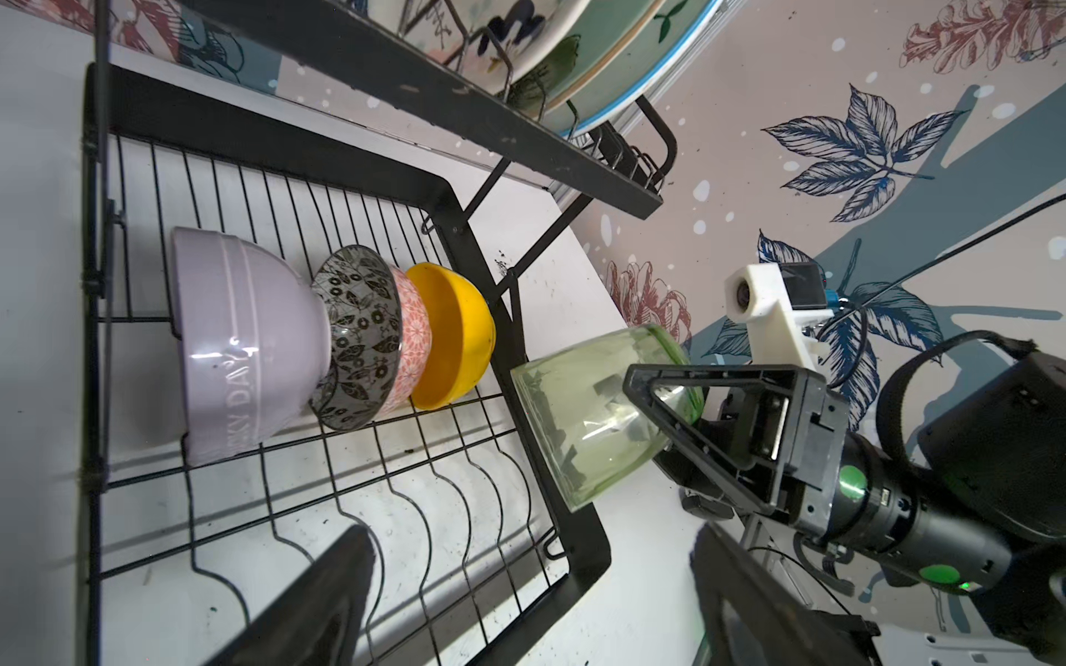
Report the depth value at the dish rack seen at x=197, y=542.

20.2 cm.

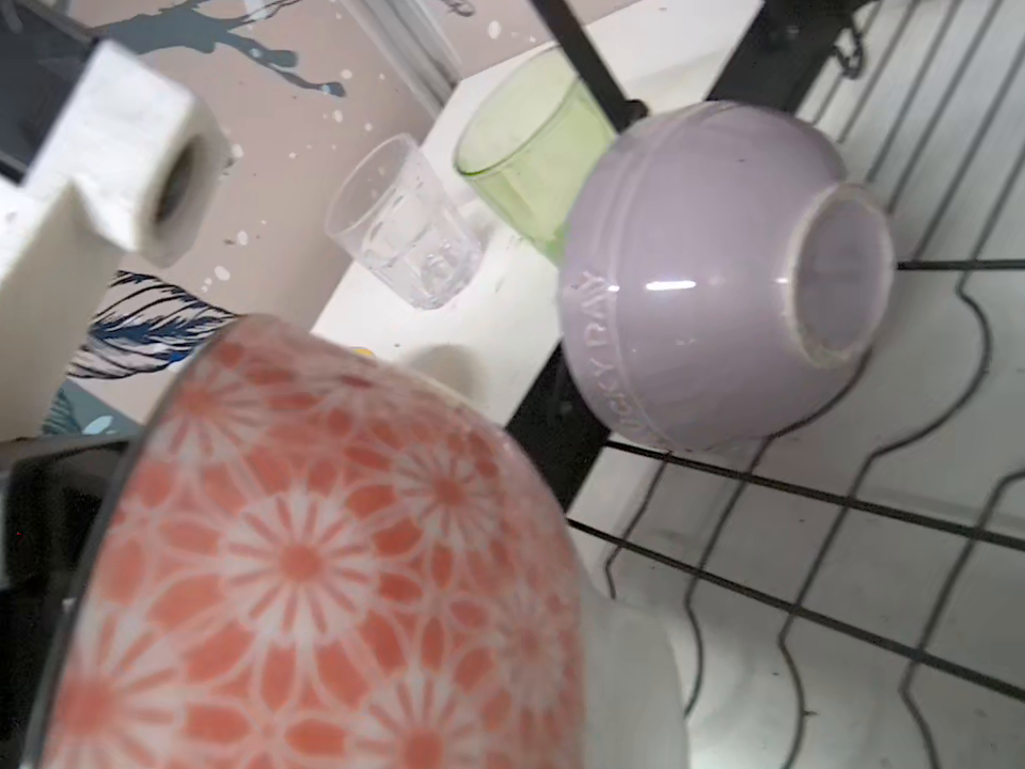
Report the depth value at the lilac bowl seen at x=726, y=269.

20.4 cm.

